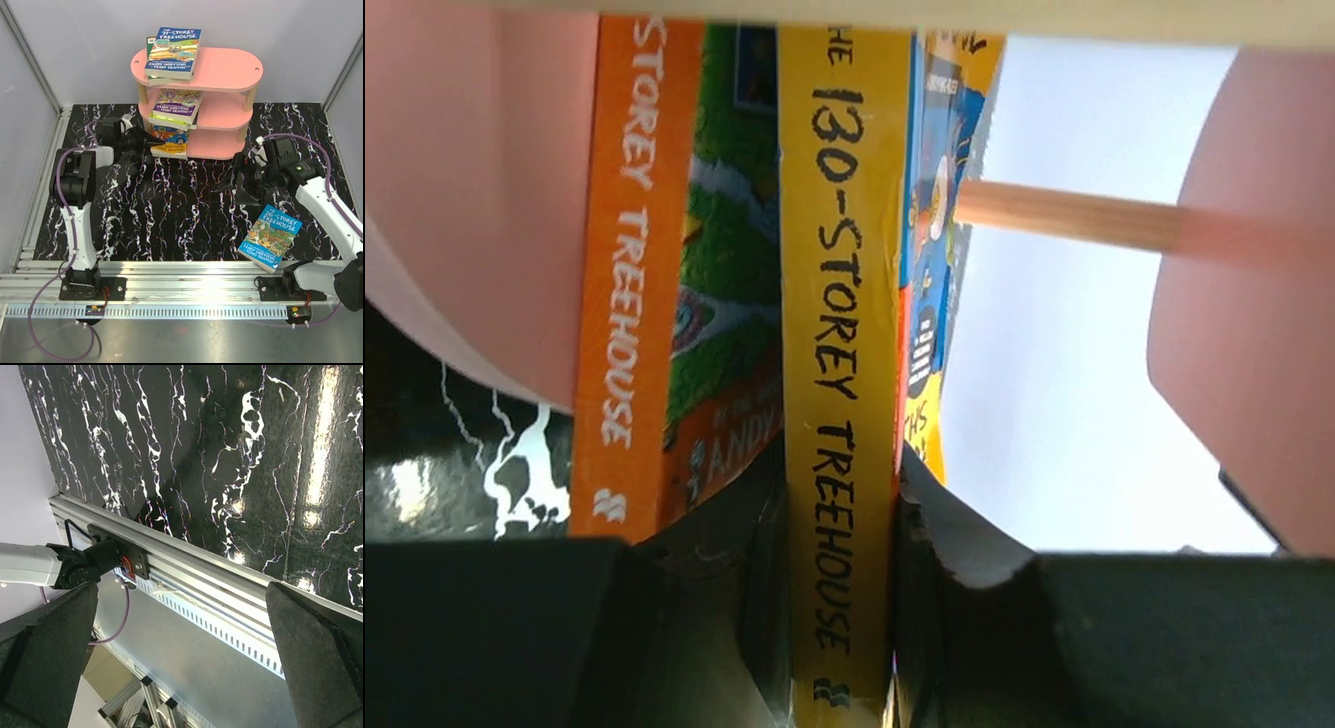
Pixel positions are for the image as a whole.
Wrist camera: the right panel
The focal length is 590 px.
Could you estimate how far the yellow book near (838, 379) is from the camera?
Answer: 9.3 centimetres
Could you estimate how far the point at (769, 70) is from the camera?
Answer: 11.7 centimetres
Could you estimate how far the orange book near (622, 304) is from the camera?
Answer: 11.0 centimetres
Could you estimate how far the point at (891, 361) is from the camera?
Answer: 9.0 centimetres
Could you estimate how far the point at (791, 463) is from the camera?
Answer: 9.9 centimetres
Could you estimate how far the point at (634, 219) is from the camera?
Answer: 10.6 centimetres
